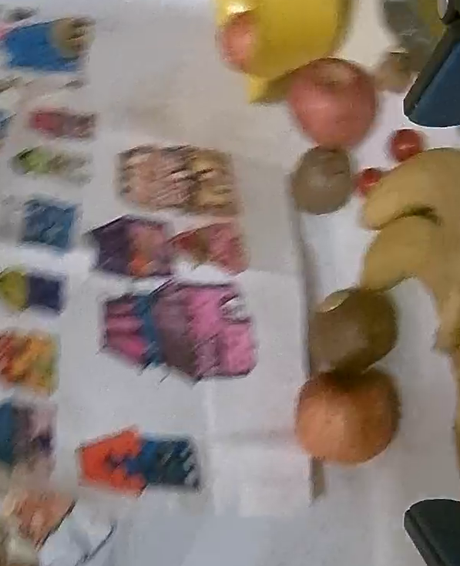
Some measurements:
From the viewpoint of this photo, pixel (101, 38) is 0.579 m away.
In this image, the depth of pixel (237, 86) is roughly 0.583 m.
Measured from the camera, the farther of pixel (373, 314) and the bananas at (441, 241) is pixel (373, 314).
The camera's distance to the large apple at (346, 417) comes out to 0.344 m.
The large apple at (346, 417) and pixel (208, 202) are 0.221 m apart.
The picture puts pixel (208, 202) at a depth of 0.480 m.
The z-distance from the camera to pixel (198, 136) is 0.528 m.
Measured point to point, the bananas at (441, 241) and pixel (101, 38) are 0.454 m apart.
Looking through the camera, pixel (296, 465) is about 0.382 m away.
